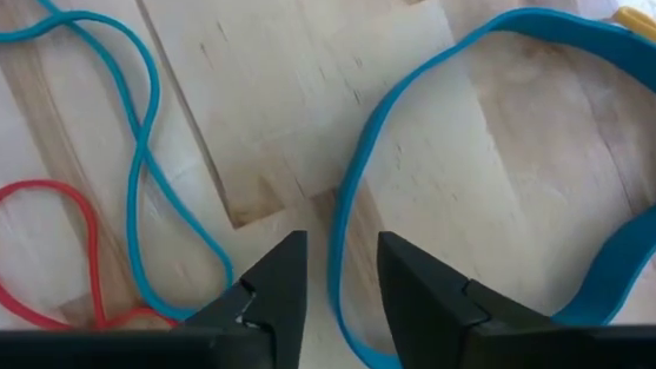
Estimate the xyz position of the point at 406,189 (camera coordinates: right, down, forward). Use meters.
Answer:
(0.025, 0.002, 0.123)

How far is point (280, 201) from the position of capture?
0.389 ft

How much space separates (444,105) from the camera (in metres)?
0.125

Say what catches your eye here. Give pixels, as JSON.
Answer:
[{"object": "blue band", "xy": [495, 189]}]

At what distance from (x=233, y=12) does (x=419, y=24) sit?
0.192ft

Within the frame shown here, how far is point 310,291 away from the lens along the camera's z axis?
12.0cm

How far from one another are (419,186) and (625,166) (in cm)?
7.3

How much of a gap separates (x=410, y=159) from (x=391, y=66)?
0.099ft

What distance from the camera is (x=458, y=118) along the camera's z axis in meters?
0.125

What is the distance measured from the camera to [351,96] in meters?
0.121

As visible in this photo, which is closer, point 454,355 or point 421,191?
point 454,355

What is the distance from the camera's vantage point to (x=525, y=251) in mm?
129

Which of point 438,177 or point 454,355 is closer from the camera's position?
point 454,355

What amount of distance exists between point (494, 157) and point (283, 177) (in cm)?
6.9

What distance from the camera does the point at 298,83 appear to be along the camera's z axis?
0.390 ft

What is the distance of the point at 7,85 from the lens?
10.8 cm

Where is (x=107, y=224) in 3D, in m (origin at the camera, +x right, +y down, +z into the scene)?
(-0.066, 0.012, 0.112)

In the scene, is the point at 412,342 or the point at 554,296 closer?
the point at 412,342
